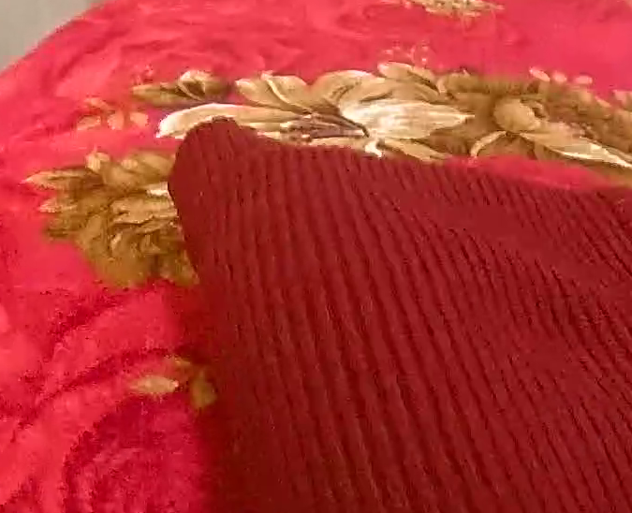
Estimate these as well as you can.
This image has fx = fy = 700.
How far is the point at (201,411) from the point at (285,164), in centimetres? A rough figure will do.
10
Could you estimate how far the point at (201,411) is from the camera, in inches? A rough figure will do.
11
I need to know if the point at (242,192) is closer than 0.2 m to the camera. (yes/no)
no
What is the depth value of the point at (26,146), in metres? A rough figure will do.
0.47
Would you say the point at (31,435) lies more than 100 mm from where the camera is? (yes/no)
yes
